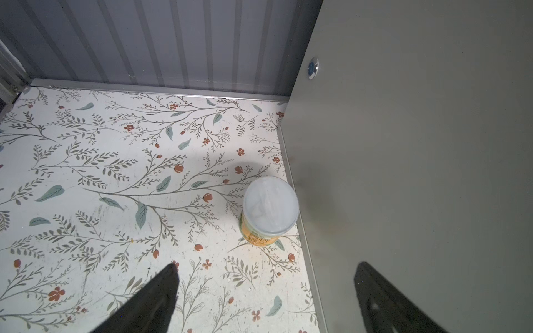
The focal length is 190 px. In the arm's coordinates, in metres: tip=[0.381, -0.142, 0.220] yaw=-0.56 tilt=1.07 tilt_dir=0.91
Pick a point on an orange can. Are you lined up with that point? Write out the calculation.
Orange can: pixel (269, 207)
Going straight down, the gripper lands at: (237, 292)
Offset right in the picture ≈ 0.029 m
Offset up in the picture ≈ 0.084 m
Picture right, in the arm's axes = (cos(yaw), sin(yaw)) = (cos(-0.56), sin(-0.56)) = (0.847, -0.531)
Picture up, in the arm's axes = (-sin(yaw), cos(yaw)) = (0.531, 0.847)
Move = offset right × picture right + offset up × picture up = 0.029 × (0.847, -0.531) + 0.084 × (0.531, 0.847) = (0.069, 0.056) m
Target = tip + move = (0.381, -0.142) + (0.069, 0.056) = (0.450, -0.086) m
Distance to move = √(0.069² + 0.056²) = 0.089 m
Lined up (within 0.02 m)? 0.089 ≥ 0.02, so no
